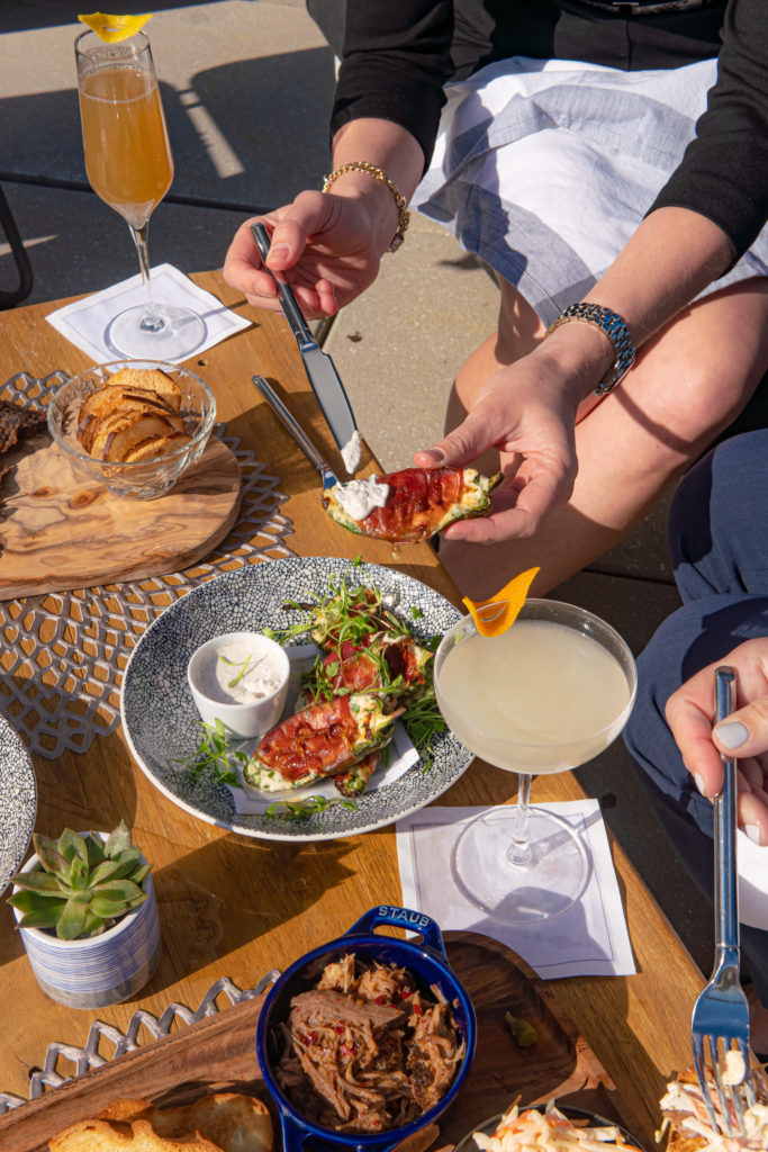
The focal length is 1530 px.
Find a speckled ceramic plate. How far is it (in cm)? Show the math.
Location: (255, 612)
Edge pixels: (128, 671), (470, 754)
Size in pixels = sqrt((470 - 128)^2 + (754 - 671)^2) = 352 px
Actual size ≈ 20.5 cm
Depth = focal length * actual size / size in pixels = 1530 * 20.5 / 352 = 89.1 cm
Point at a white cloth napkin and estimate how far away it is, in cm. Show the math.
Location: (539, 941)
Edge pixels: (398, 846), (629, 938)
Size in pixels = sqrt((629 - 398)^2 + (938 - 846)^2) = 249 px
Actual size ≈ 13.4 cm
Depth = focal length * actual size / size in pixels = 1530 * 13.4 / 249 = 82.3 cm
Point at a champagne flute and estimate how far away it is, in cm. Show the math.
Location: (133, 178)
Edge pixels: (109, 44), (160, 357)
Size in pixels = sqrt((160 - 109)^2 + (357 - 44)^2) = 317 px
Actual size ≈ 23.7 cm
Depth = focal length * actual size / size in pixels = 1530 * 23.7 / 317 = 114.4 cm
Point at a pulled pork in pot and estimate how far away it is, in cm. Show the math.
Location: (368, 1049)
Edge pixels: (276, 1071), (454, 1027)
Size in pixels = sqrt((454 - 276)^2 + (1071 - 1027)^2) = 183 px
Actual size ≈ 8.6 cm
Depth = focal length * actual size / size in pixels = 1530 * 8.6 / 183 = 71.9 cm
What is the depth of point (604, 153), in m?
1.247
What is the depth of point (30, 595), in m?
0.961
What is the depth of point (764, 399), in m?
1.212
